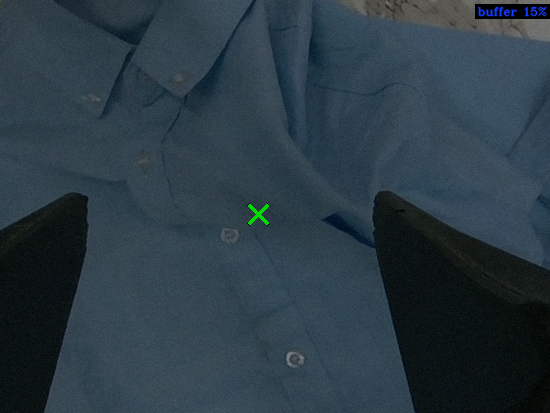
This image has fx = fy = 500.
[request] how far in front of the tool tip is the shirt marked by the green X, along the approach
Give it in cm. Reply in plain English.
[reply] 4.6 cm from the fingertips.
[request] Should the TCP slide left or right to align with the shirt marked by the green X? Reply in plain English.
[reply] My answer: right.
